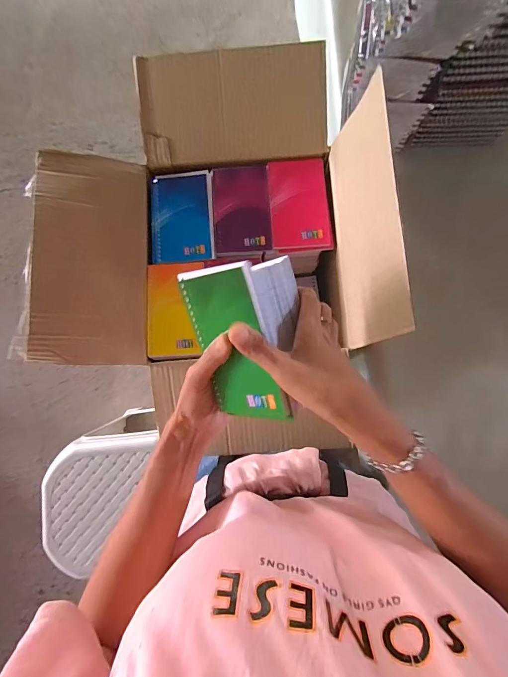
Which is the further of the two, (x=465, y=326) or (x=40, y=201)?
(x=465, y=326)

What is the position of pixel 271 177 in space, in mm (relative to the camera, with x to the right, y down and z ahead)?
(25, -234, 536)

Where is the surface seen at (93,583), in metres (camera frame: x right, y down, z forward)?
(-0.147, 0.225, 0.339)

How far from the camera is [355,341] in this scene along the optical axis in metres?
0.48

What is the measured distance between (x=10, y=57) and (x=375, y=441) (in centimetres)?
192.7

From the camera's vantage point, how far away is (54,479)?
2.481 feet

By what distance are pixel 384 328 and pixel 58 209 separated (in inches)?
16.78

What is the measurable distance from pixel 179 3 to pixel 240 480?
5.987 ft

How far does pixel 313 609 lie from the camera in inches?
8.21

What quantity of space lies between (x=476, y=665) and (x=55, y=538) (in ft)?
2.61

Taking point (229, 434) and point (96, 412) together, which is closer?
point (229, 434)

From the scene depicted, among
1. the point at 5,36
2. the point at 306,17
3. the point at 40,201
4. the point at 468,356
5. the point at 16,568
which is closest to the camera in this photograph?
the point at 40,201

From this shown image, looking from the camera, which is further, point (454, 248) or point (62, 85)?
point (62, 85)

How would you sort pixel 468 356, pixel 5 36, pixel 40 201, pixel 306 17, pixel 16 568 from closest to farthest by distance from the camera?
pixel 40 201, pixel 468 356, pixel 306 17, pixel 16 568, pixel 5 36

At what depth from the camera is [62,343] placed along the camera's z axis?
46.2cm

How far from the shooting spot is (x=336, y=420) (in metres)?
0.27

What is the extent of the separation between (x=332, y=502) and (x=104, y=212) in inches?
17.48

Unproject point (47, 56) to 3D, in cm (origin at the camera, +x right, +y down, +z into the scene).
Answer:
(-81.1, -110.6, 144.7)

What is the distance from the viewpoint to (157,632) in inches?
8.38

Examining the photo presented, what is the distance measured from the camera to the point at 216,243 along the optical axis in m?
0.53

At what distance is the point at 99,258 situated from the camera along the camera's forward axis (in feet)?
1.59

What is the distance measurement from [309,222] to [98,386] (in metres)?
1.09

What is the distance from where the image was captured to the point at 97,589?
0.33 m
